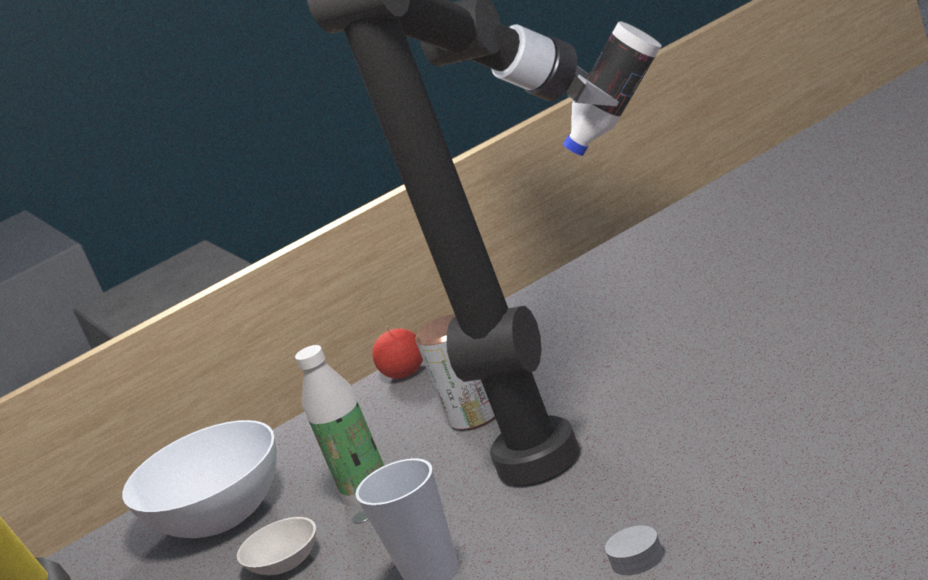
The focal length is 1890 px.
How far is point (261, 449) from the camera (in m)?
2.232
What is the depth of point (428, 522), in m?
1.868
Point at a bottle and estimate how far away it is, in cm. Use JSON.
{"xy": [613, 80], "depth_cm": 236.8}
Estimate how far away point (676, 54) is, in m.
2.849
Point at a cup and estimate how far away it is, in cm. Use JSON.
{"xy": [409, 519], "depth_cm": 185.7}
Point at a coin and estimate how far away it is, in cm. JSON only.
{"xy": [360, 518], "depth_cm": 208.1}
